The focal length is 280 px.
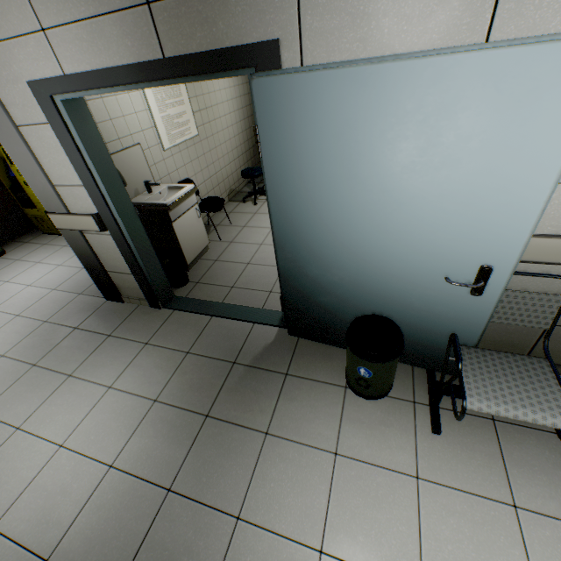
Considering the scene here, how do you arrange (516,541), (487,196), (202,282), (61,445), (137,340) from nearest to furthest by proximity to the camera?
(487,196), (516,541), (61,445), (137,340), (202,282)

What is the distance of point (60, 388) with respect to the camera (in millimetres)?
2555

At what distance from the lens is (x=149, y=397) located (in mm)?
2381

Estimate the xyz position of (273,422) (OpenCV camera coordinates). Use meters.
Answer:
(-0.05, 1.06, 2.09)

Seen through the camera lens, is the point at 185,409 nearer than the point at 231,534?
No

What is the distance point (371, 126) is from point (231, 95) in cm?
505

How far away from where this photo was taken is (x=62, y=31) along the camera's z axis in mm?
1710

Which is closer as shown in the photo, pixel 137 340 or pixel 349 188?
pixel 349 188

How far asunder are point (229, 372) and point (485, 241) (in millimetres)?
2100

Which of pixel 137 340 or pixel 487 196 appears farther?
pixel 137 340

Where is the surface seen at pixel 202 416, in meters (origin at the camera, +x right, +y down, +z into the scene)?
(-0.61, 1.07, 2.20)

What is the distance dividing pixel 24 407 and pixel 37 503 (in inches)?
36.6

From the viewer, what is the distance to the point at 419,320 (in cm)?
199

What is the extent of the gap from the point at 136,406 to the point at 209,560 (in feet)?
4.04

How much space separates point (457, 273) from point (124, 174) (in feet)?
11.6

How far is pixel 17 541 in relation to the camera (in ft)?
5.62

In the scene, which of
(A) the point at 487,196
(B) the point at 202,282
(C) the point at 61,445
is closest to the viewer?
(A) the point at 487,196

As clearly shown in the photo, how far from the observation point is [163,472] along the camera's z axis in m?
1.92

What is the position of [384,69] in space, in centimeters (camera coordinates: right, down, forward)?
(46, -93, 123)

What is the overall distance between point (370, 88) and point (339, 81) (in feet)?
0.48

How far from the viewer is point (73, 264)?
434cm

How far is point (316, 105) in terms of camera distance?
1419mm

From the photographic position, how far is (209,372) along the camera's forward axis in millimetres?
2512
